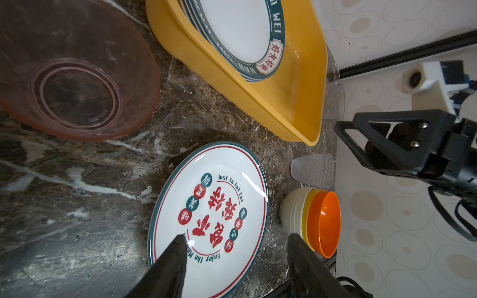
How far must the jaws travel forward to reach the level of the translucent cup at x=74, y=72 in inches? 4 inches
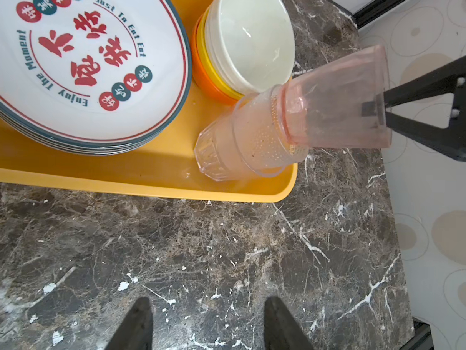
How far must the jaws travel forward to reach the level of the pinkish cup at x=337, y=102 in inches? 5 inches
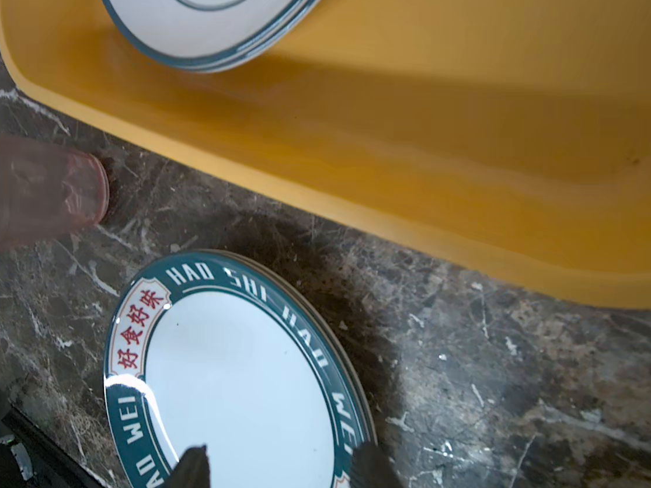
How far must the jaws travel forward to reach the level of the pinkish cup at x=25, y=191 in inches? 7 inches
